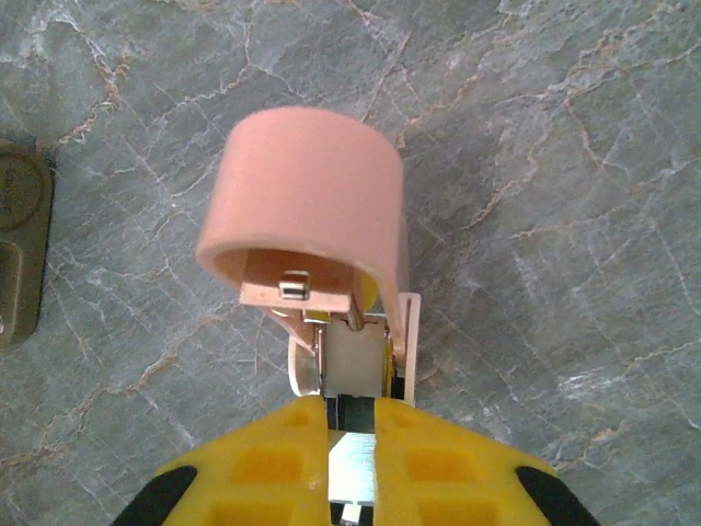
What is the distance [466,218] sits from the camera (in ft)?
0.342

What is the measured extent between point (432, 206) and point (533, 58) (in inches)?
1.57

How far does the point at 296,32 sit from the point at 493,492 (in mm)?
104

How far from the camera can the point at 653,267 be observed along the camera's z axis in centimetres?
9.9

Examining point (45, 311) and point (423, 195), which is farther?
point (45, 311)

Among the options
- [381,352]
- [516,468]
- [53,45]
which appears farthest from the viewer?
[53,45]

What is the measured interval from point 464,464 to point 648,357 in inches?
2.47

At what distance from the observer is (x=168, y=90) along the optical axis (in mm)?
112

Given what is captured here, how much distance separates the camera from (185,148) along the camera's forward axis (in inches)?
4.48

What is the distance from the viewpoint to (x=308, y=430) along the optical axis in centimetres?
7.6

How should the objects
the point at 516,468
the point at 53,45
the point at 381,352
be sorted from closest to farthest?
1. the point at 516,468
2. the point at 381,352
3. the point at 53,45

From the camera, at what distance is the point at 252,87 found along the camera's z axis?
0.354 feet

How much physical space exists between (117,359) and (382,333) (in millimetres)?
90

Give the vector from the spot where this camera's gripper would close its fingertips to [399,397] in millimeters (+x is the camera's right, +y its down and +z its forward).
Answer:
(10, -3, 8)

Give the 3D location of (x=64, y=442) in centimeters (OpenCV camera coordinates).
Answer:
(-9.6, 6.0, 14.0)

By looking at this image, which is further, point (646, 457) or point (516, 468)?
point (646, 457)

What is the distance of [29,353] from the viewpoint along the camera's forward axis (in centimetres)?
13.6

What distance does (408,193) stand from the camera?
0.106 m

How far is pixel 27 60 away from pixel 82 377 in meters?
0.094

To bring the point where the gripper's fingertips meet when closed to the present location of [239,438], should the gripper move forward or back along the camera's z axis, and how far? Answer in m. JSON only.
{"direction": "back", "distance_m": 0.021}

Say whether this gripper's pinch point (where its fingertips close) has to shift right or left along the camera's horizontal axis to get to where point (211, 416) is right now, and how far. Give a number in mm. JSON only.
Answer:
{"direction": "left", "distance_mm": 43}

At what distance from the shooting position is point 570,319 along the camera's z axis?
10.4 centimetres

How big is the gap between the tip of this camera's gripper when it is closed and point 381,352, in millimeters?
17

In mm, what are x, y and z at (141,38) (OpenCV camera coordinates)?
(-56, -58, 111)

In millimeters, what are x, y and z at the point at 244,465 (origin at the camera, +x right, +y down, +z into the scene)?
(-18, 33, 69)

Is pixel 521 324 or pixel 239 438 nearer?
pixel 239 438

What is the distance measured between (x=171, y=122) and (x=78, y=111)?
28 millimetres
